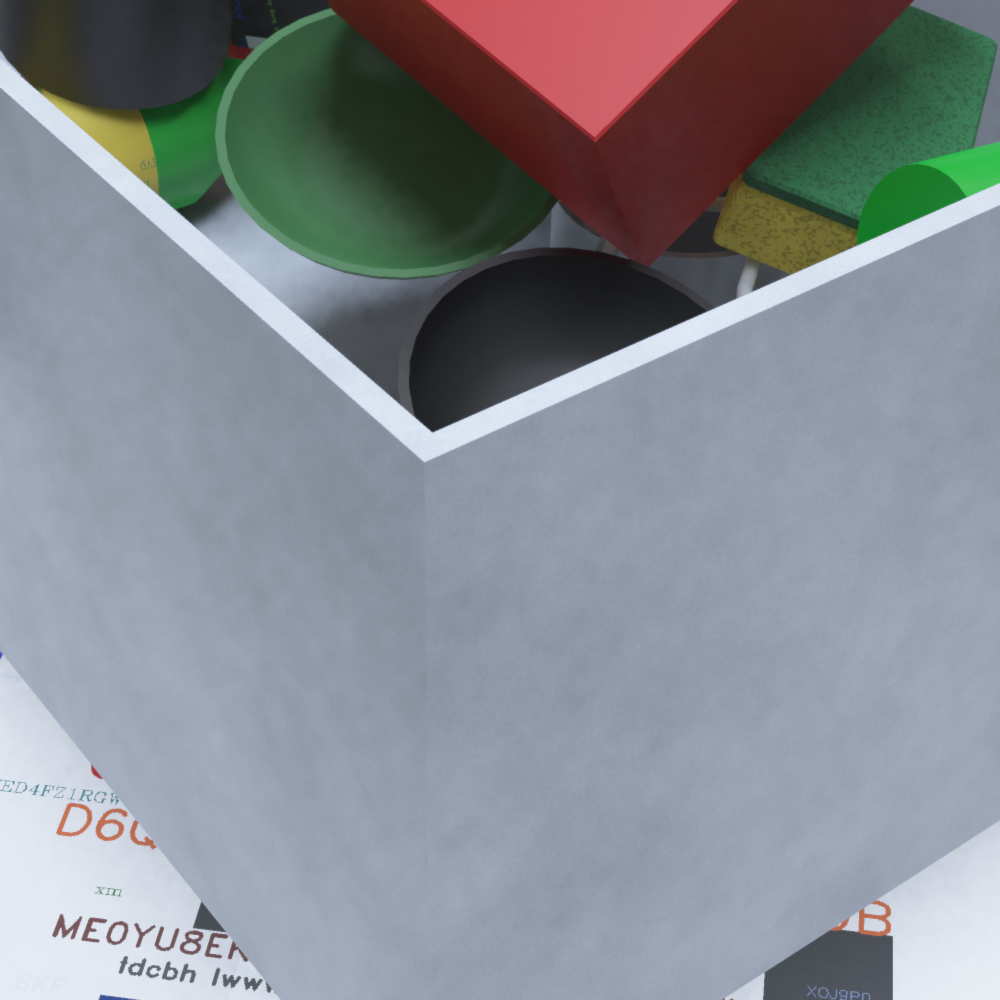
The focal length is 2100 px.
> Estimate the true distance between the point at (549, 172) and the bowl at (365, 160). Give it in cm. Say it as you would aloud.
Nine centimetres.
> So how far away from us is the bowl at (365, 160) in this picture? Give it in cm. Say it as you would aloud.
Sixty-eight centimetres.
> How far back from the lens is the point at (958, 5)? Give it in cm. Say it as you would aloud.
Seventy-six centimetres.
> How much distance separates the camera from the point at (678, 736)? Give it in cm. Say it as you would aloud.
Forty-six centimetres.
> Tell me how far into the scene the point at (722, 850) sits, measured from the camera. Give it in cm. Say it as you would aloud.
Fifty centimetres.
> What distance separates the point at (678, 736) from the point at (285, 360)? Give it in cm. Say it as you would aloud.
Thirteen centimetres.
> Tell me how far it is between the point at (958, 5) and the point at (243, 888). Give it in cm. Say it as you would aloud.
Forty-three centimetres.
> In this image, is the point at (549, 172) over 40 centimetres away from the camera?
Yes.
